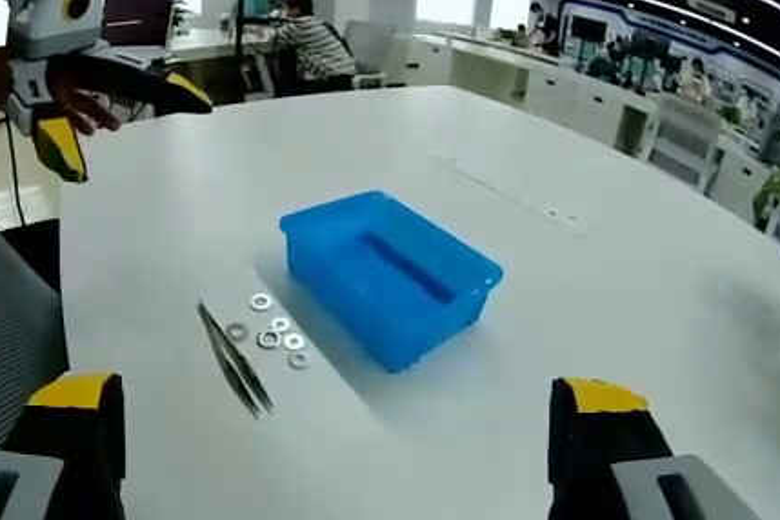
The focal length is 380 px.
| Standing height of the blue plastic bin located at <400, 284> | 2 inches. |
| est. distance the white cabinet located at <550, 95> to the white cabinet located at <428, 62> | 52 inches. |
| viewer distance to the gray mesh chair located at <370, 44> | 89 inches. |
